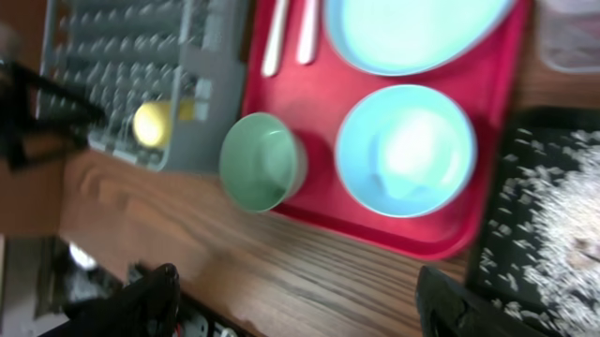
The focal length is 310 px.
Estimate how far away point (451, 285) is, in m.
0.08
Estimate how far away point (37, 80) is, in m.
0.27
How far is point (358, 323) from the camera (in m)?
0.34
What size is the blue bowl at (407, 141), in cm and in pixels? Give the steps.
True span ≈ 12.1 cm
Edge pixels: (336, 151), (475, 151)
Span in pixels = 475 − 336 = 139 px
